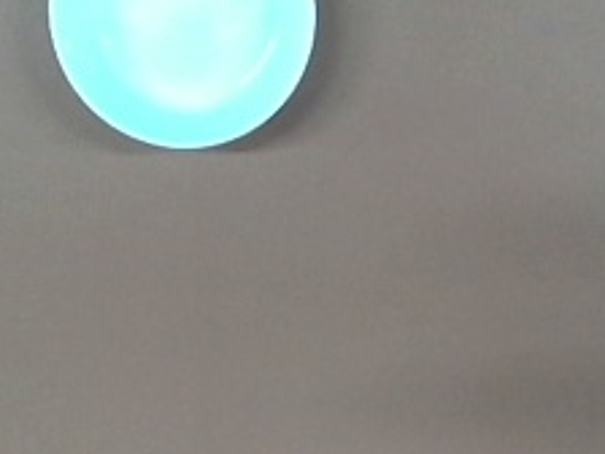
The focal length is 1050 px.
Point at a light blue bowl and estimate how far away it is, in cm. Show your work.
Position in the image: (182, 4)
Endpoints: (49, 10), (314, 10)
Size in the image = 314 − 49 = 265 px
Real size ≈ 12.2 cm
Depth = focal length × real size ÷ size in the image = 1050 × 12.2 ÷ 265 = 48.3 cm
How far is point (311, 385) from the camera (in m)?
0.568
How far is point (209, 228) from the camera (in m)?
0.544
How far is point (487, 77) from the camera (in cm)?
52.8
